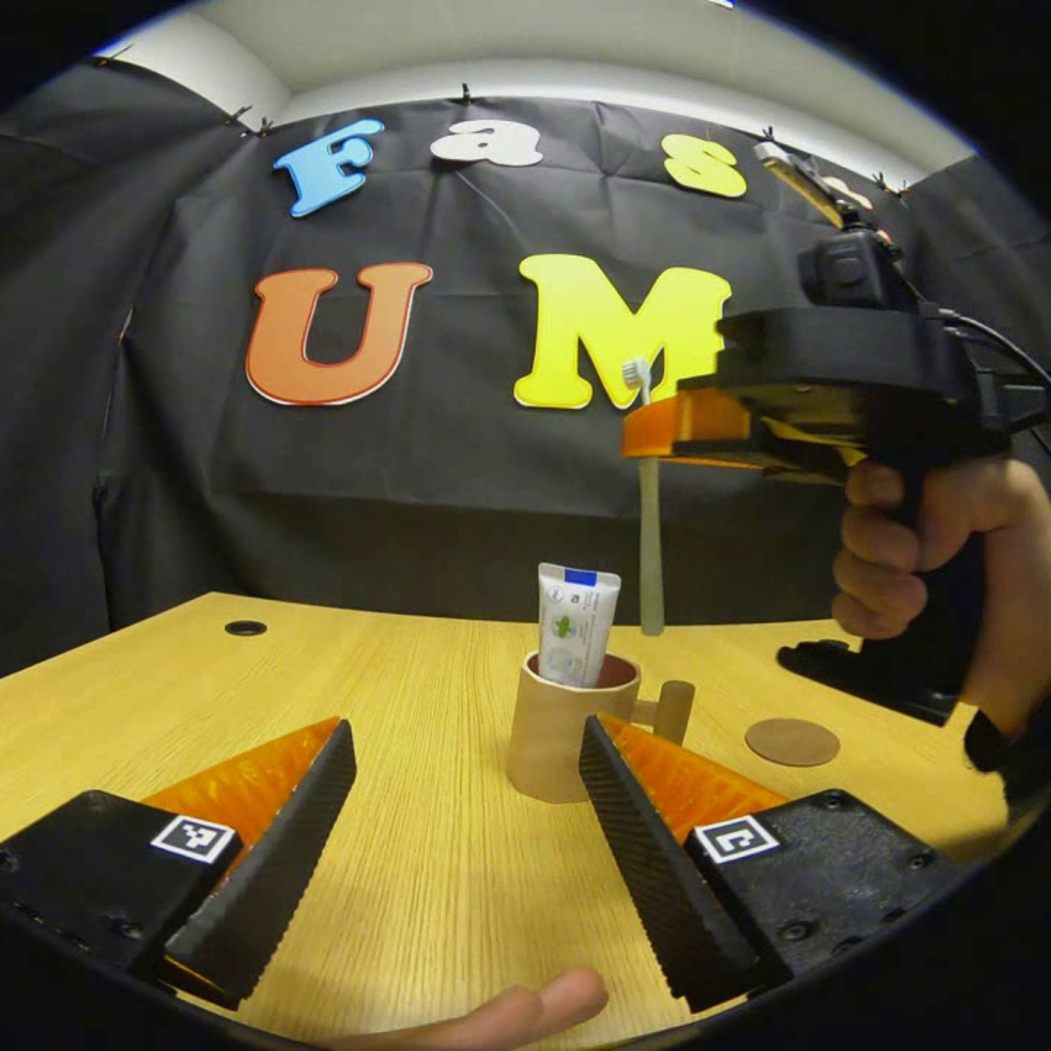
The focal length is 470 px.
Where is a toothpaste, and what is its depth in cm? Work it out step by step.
Location: (575, 588)
Opposite edges: (540, 621), (610, 632)
Size in pixels = sqrt((610 - 540)^2 + (632 - 621)^2) = 71 px
True size: about 3.7 cm
Distance from the camera = focal length * true size / size in pixels = 470 * 3.7 / 71 = 24.5 cm
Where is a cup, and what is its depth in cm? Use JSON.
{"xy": [556, 705], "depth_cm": 23.0}
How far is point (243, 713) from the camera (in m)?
0.293
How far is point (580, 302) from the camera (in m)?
0.573
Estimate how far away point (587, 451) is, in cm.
58.8
